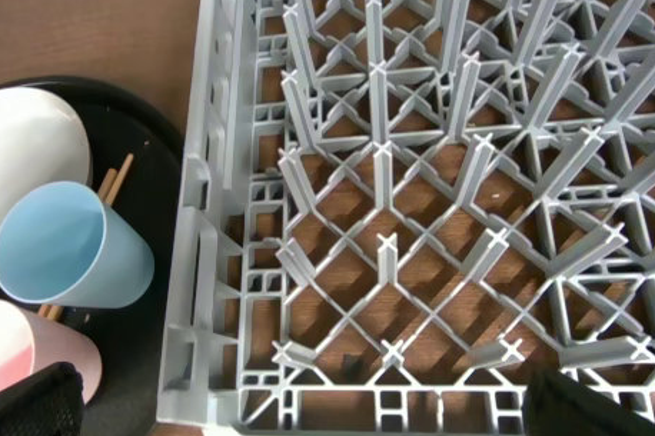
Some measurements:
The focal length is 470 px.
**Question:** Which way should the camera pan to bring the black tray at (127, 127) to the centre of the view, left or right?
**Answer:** Left

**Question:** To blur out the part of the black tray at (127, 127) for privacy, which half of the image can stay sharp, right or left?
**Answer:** Right

